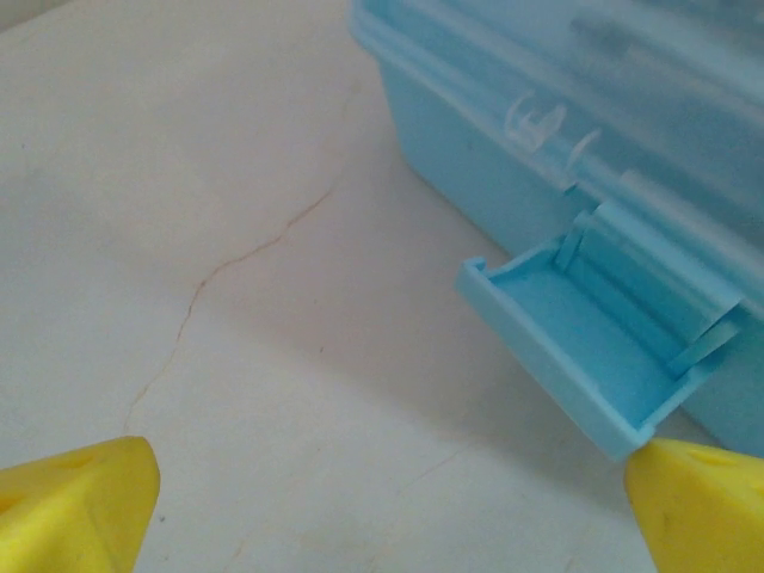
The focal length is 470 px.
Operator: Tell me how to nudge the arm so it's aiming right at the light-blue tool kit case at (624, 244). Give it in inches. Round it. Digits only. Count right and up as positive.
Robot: (2, 1)
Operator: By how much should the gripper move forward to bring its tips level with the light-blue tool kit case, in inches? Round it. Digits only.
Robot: 1
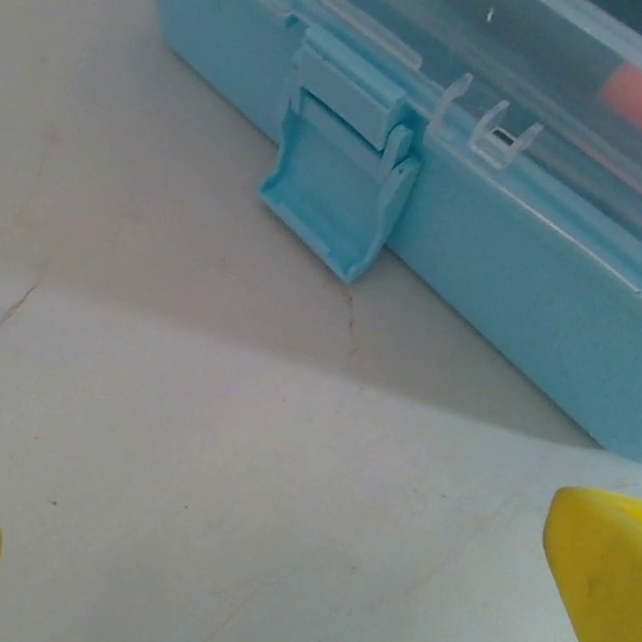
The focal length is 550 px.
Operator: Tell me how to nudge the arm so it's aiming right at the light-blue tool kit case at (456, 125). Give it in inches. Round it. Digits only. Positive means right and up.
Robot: (2, 2)
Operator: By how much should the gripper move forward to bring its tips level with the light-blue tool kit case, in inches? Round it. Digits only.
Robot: 3
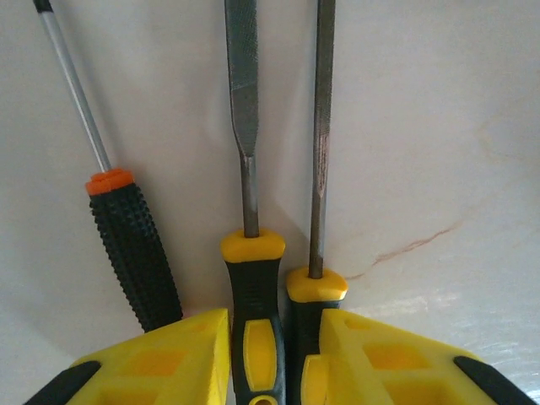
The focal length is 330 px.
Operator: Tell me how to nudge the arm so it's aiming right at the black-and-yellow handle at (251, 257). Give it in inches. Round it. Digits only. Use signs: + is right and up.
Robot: (0, 1)
